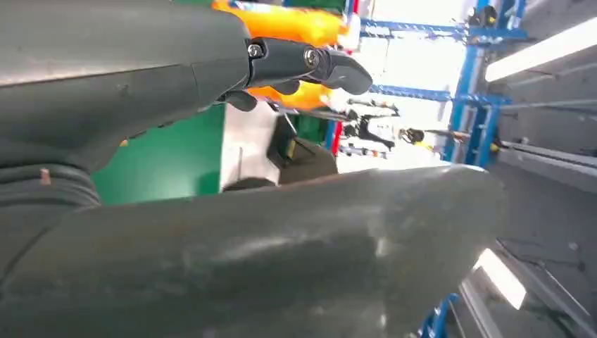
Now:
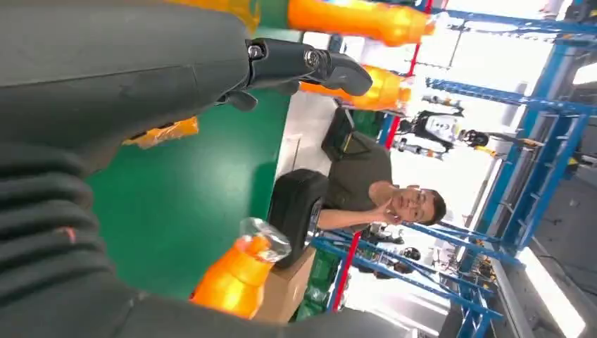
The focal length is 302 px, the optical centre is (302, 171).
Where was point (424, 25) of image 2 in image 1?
[338, 26]
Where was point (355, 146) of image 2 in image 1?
[299, 151]
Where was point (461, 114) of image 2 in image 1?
[398, 114]
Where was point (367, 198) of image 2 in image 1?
hidden
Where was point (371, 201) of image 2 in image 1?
hidden
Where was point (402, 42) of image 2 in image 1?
[324, 44]
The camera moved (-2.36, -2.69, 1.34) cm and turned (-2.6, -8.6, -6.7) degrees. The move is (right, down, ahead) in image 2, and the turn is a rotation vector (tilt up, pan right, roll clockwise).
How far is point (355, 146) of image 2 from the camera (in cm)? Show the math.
Match in image 1: (299, 151)
Lens distortion: small
Without the rotation = (299, 151) rotated by (2.6, 8.6, 6.7) degrees = (348, 139)
Disparity in x = 348 - 355 = -7 px, too small to triangulate
Depth by eye ≈ 134.3 cm
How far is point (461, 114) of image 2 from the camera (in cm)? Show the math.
Match in image 1: (398, 114)
Lens distortion: small
Without the rotation = (398, 114) rotated by (2.6, 8.6, 6.7) degrees = (459, 111)
Disparity in y = 111 - 114 = -3 px, too small to triangulate
Depth by eye ≈ 287.1 cm
